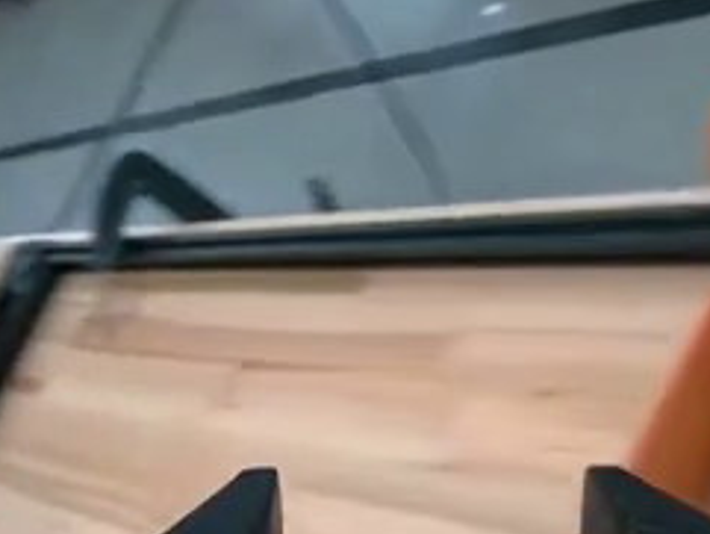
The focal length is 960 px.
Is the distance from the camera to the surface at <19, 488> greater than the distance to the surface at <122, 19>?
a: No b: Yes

a

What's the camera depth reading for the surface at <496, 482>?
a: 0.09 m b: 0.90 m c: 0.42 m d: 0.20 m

c

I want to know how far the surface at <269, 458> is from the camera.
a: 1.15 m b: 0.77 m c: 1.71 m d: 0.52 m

d

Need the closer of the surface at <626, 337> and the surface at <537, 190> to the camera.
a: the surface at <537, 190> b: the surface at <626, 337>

b

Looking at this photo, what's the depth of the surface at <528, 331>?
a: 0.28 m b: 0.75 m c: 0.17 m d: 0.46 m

d

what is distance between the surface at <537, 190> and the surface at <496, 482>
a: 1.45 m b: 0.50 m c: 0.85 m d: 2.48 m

a

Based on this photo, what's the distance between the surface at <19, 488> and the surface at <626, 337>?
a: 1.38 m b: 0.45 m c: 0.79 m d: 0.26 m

b

